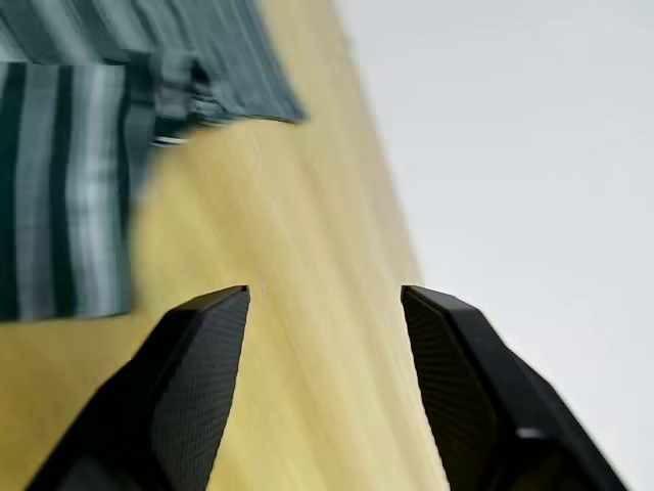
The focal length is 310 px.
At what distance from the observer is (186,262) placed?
0.578 feet

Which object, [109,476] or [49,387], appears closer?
[109,476]

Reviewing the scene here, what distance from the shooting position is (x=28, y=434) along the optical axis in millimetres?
106

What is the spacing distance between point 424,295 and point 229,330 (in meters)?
0.06

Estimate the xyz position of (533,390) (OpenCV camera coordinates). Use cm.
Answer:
(3.7, 2.3, 5.6)

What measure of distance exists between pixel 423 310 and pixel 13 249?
0.469ft

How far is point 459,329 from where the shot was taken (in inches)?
2.61

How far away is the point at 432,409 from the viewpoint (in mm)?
77

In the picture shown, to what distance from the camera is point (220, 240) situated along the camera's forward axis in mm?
204

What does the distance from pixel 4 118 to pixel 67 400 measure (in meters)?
0.11

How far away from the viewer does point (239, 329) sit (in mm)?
97

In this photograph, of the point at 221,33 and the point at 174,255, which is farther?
the point at 221,33

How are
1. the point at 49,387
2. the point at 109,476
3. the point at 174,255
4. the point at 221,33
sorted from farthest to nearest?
1. the point at 221,33
2. the point at 174,255
3. the point at 49,387
4. the point at 109,476

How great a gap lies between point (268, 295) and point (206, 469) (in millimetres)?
167

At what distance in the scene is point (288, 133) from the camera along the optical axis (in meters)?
0.34

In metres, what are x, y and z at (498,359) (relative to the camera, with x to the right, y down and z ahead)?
(0.033, 0.018, 0.060)

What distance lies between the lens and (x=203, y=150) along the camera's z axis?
21.1 cm
